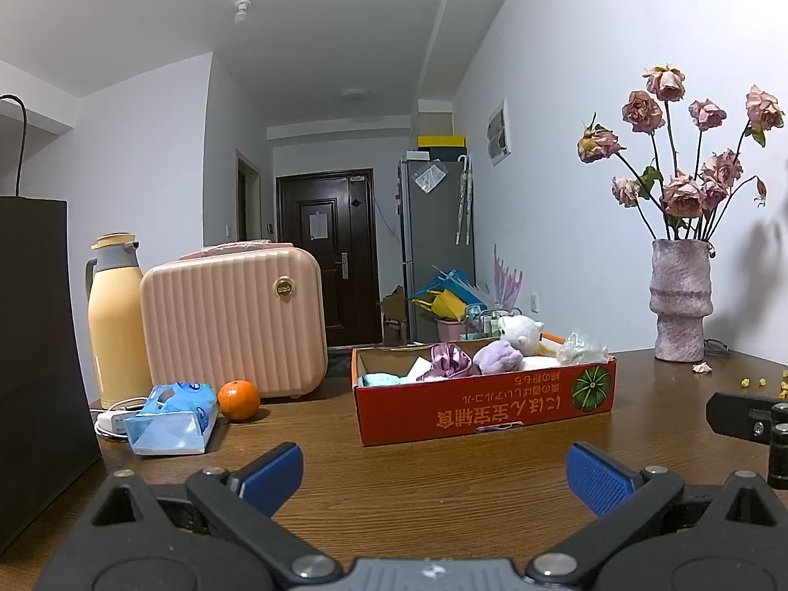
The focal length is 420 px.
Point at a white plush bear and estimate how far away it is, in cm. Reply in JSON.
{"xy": [519, 330], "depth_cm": 56.4}
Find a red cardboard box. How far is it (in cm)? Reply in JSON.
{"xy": [424, 410], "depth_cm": 45.8}
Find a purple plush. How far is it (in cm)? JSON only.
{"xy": [498, 357], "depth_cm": 51.9}
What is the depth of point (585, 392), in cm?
49.7
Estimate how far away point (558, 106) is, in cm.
153.3
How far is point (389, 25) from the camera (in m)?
2.292
